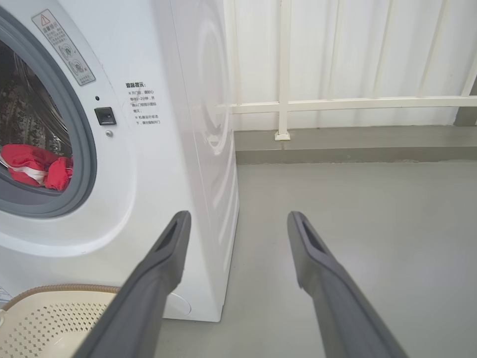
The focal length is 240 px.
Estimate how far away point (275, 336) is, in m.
0.53
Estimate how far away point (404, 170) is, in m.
1.05
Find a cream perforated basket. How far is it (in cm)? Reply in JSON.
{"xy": [49, 317], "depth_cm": 54.0}
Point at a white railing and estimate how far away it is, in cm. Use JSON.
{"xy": [285, 106], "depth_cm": 118.4}
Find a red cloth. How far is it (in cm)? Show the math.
Position in the image: (40, 169)
Edges: (30, 184), (40, 148)
Apparent size = sqrt((40 - 30)^2 + (184 - 148)^2) = 37 px
True size ≈ 7.6 cm
Distance from the camera = focal length * true size / apparent size = 240 * 7.6 / 37 = 49.3 cm
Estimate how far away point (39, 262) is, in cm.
48.8
